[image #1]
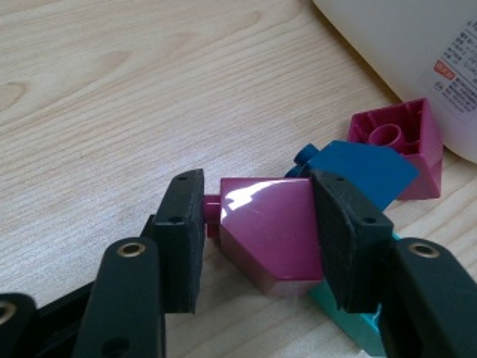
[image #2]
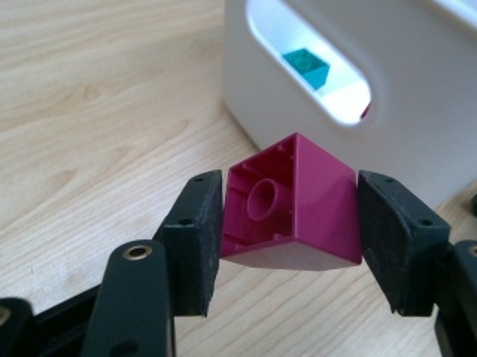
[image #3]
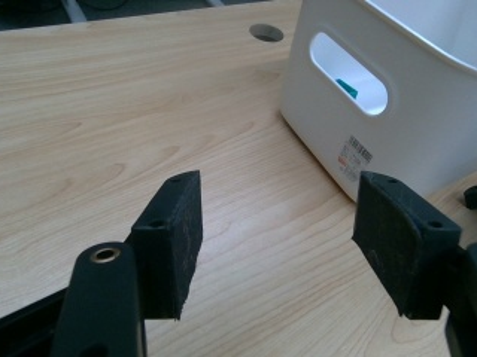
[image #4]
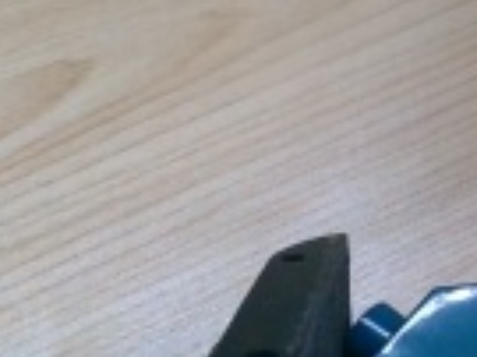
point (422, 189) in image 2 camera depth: 131 millimetres
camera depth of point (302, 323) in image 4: 78 millimetres
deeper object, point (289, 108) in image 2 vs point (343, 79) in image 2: point (343, 79) in image 2
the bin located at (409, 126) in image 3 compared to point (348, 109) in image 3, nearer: the bin located at (409, 126) in image 3
